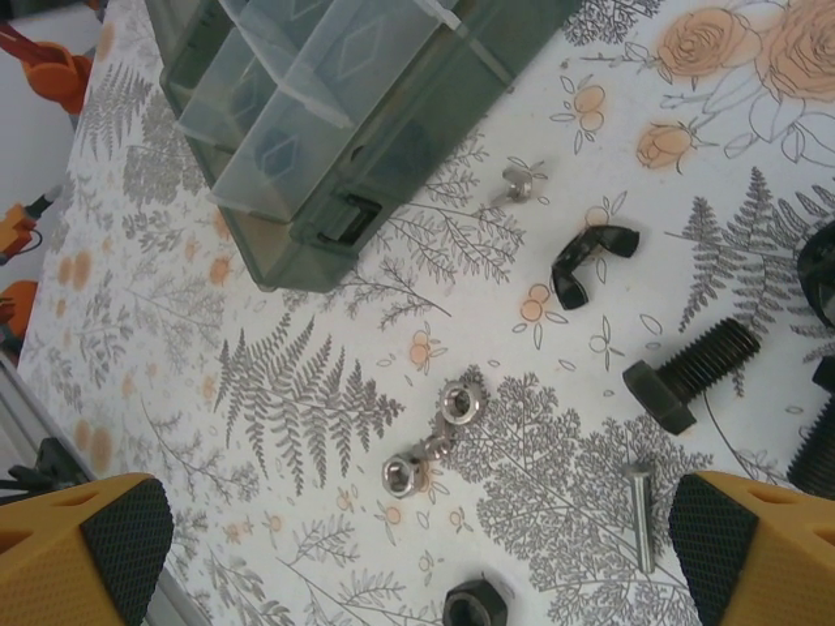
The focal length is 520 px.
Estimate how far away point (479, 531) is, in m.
0.223
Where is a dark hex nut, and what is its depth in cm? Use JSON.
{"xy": [474, 603], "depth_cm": 20.6}
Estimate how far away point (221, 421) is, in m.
0.340
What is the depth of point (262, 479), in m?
0.309
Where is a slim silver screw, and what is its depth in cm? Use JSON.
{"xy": [636, 472], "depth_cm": 18.2}
